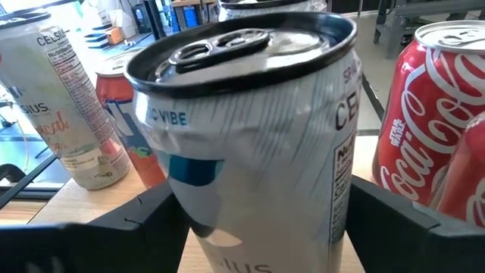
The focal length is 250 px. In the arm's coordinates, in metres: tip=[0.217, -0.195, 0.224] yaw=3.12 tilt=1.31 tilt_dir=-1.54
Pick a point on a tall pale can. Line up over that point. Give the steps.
Tall pale can: pixel (56, 106)
Where the gripper would land: (270, 179)
Error right in the picture ≈ -0.160 m
Error up in the picture ≈ 0.090 m
Picture right, in the arm's axes = (cos(yaw), sin(yaw)) = (cos(3.12), sin(3.12)) = (-1.000, 0.022)
Picture up, in the arm's axes = (-sin(yaw), cos(yaw)) = (-0.022, -1.000)
Move = error right · picture right + error up · picture up = -0.160 · (-1.000, 0.022) + 0.090 · (-0.022, -1.000) = (0.158, -0.094) m
New position = tip + move = (0.217, -0.195) + (0.158, -0.094) = (0.375, -0.289) m
Length of the move = √(0.158² + (-0.094)²) = 0.184 m
Lined up before moving (within 0.02 m)? 0.184 ≥ 0.02, so no
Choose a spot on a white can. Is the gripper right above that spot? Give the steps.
White can: pixel (258, 152)
Where the gripper would land: (270, 179)
Error right in the picture ≈ -0.001 m
Error up in the picture ≈ -0.036 m (measured in the arm's xy plane; from this camera angle, the point appears above the landing spot)
Picture right, in the arm's axes = (cos(yaw), sin(yaw)) = (cos(3.12), sin(3.12)) = (-1.000, 0.022)
Picture up, in the arm's axes = (-sin(yaw), cos(yaw)) = (-0.022, -1.000)
Move = error right · picture right + error up · picture up = -0.001 · (-1.000, 0.022) + (-0.036) · (-0.022, -1.000) = (0.002, 0.036) m
New position = tip + move = (0.217, -0.195) + (0.002, 0.036) = (0.219, -0.159) m
Length of the move = √(0.002² + 0.036²) = 0.036 m
Lined up (within 0.02 m)? 0.036 ≥ 0.02, so no
